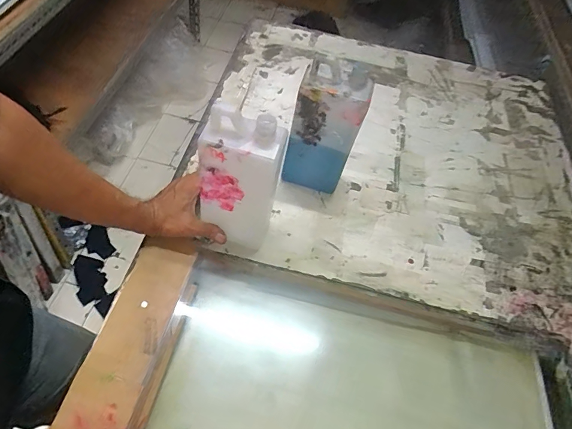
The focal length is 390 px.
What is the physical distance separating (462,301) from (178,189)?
441 mm

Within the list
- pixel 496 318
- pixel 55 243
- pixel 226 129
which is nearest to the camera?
pixel 226 129

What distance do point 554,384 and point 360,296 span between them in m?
0.27

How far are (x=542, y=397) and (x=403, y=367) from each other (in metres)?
0.17

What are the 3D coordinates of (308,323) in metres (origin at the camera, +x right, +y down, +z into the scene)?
(0.031, 0.155, 0.558)

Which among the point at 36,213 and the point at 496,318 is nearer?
the point at 496,318

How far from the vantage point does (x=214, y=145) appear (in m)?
0.43

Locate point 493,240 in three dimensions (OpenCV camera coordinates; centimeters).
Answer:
(33.3, 4.2, 64.5)

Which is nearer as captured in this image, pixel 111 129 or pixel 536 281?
pixel 536 281

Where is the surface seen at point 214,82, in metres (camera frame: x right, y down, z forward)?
(-0.377, -0.684, 2.008)

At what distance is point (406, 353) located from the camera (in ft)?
1.82

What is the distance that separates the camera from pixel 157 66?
173.6 cm

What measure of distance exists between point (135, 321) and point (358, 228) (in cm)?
35.8

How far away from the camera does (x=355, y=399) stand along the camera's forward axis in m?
0.52

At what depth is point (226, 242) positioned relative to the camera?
1.862ft

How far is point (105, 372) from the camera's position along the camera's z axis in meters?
0.45

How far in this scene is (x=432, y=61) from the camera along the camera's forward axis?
36.02 inches

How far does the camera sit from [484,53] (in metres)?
1.45

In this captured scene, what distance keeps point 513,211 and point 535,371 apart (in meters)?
0.27

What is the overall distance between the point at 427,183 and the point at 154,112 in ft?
4.57

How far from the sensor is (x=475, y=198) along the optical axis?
69.2 cm

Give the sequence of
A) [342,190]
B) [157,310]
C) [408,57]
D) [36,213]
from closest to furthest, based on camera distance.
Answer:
[157,310], [342,190], [408,57], [36,213]

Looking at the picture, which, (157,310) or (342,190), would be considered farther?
(342,190)
